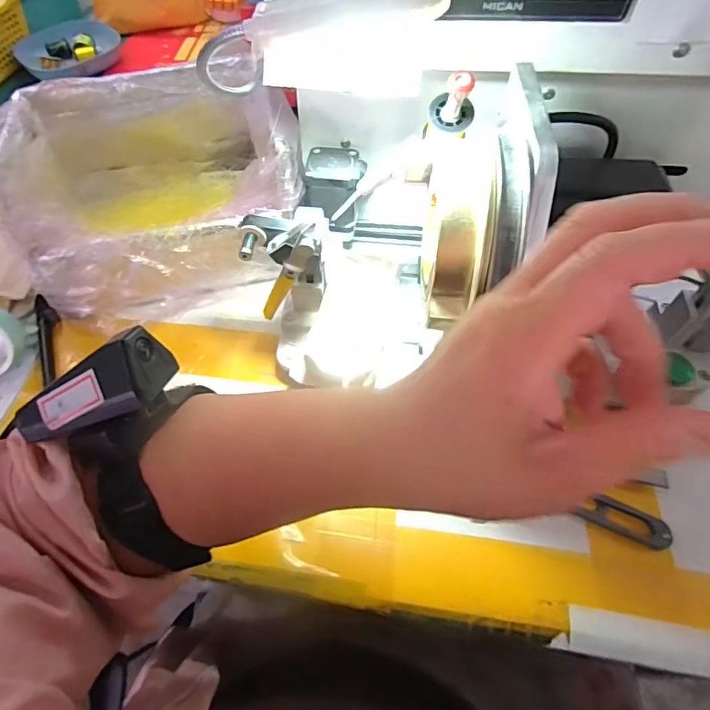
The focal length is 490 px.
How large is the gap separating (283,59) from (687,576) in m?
0.404

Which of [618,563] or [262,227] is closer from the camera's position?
[262,227]

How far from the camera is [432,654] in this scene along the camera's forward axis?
0.468 meters

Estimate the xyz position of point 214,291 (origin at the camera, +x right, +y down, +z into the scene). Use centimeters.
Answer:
(-13.4, -6.1, 44.1)

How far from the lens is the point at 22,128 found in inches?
14.35

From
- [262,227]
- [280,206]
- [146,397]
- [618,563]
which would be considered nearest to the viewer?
[146,397]

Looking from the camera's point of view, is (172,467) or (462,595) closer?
(172,467)

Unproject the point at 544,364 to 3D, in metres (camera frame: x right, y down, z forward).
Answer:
(0.052, 0.001, 0.145)

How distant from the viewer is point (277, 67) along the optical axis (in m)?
0.277

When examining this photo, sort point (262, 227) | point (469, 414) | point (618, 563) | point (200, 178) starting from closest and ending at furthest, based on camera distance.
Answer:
point (469, 414), point (262, 227), point (618, 563), point (200, 178)

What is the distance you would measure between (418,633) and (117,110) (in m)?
0.552

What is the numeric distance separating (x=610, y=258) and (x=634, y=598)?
0.926 ft

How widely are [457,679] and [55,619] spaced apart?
1.212 feet

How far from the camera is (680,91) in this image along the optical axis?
0.353 m

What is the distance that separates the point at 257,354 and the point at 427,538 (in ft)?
0.620

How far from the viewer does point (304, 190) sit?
384 millimetres

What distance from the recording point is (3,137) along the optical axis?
0.354 metres

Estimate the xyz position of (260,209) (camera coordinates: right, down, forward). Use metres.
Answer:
(-0.079, -0.121, 0.382)

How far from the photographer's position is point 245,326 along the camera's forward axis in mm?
431

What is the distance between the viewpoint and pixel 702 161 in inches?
15.67

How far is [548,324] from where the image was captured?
0.466ft

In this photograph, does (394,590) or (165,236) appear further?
(165,236)

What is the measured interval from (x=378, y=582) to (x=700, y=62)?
37.9cm
